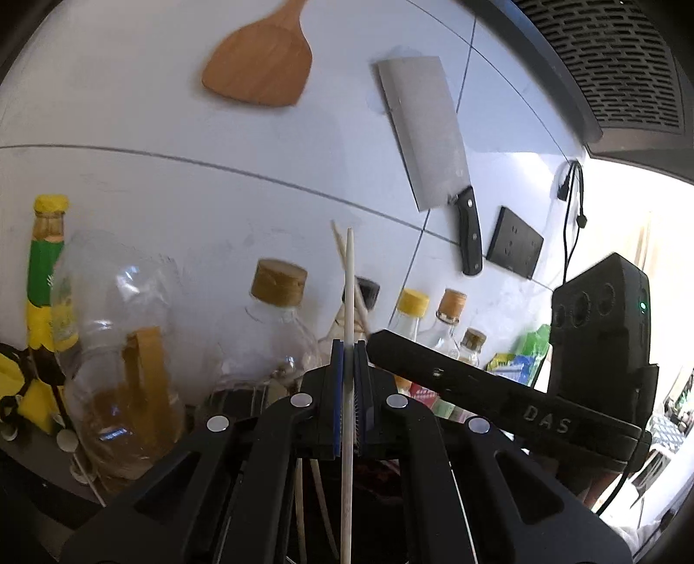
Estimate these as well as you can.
Which one is less deep in the scene, the spot at pixel (348, 353) or the spot at pixel (171, 161)?

spot at pixel (348, 353)

Which is at less depth: the spot at pixel (166, 407) or the spot at pixel (201, 143)?

spot at pixel (166, 407)

For this image, determine the depth of the spot at pixel (500, 280). [metres] Just the number.

0.402

What distance is the spot at pixel (286, 401) from the camera at? [metres] Just the number.

0.079

